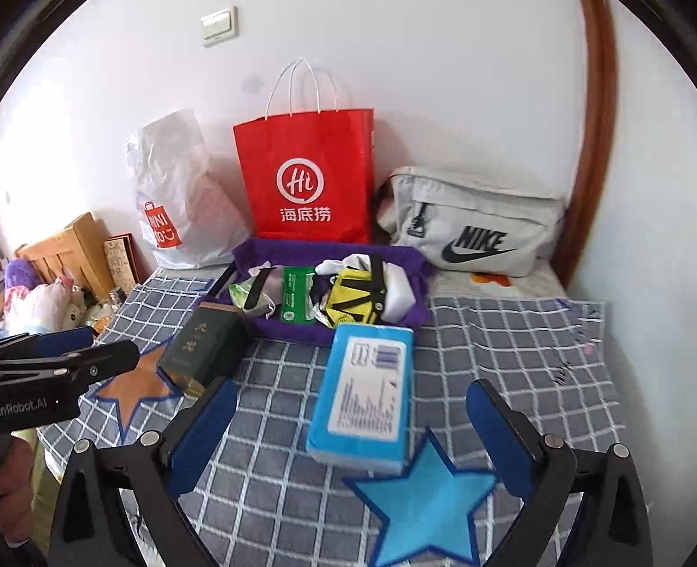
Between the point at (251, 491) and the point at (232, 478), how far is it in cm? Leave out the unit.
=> 2.7
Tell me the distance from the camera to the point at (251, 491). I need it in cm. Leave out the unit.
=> 21.9
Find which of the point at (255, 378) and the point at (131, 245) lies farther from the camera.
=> point at (131, 245)
